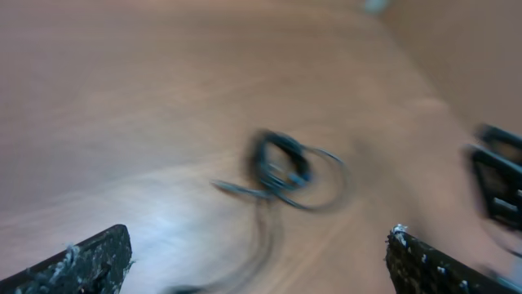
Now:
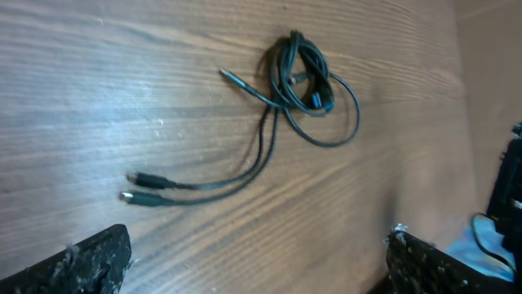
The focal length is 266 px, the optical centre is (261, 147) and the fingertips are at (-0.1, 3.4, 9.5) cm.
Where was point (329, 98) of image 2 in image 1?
[306, 170]
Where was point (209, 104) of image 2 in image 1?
[209, 211]
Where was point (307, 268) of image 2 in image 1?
out of view
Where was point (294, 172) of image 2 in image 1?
[303, 241]
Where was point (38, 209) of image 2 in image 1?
out of view
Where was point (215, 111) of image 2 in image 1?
[216, 214]
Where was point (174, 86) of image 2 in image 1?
[178, 208]
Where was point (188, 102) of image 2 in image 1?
[192, 216]
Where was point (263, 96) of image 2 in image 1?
[250, 190]
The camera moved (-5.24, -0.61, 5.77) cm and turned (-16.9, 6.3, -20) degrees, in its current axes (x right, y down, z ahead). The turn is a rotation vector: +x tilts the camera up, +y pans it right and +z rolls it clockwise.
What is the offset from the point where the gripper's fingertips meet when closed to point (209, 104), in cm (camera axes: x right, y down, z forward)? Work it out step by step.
In image 1: (209, 211)
Lens distortion: small
With the camera's turn undone = (209, 211) rotated by (16.9, -6.3, 20) degrees = (174, 107)
Shift in x = 174 - 209 = -35 px
Pixels from centre = 174 - 261 = -87 px
Depth = (focal length * move right - pixels from centre * move ahead) / shift = (266 * (-5.24) - (-87) * 5.77) / (-35) = (-1393.84 - (-501.99)) / (-35) = -891.85 / (-35) = 25.5 cm
Right of the camera = (x - centre x) * depth / focal length = (209 - 261) * 25.5 / 266 = -5.0 cm
Down from the camera = (y - centre y) * depth / focal length = (104 - 147) * 25.5 / 266 = -4.1 cm
From the fingertips = (right, down, depth) - fingertips = (-5.0, -4.1, 25.5) - (-0.1, 3.4, 9.5) = (-4.9, -7.5, 16.0) cm
Is that point where the fingertips would close? no
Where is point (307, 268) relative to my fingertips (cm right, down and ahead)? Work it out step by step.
In image 1: out of view, so can't triangulate
Depth by eye ≈ 32.9 cm
Right of the camera = (x - centre x) * depth / focal length = (307 - 261) * 32.9 / 266 = 5.7 cm
Down from the camera = (y - centre y) * depth / focal length = (268 - 147) * 32.9 / 266 = 15.0 cm
From the fingertips = (right, down, depth) - fingertips = (5.7, 15.0, 32.9) - (-0.1, 3.4, 9.5) = (5.8, 11.6, 23.4) cm
Is that point where the fingertips would close? no
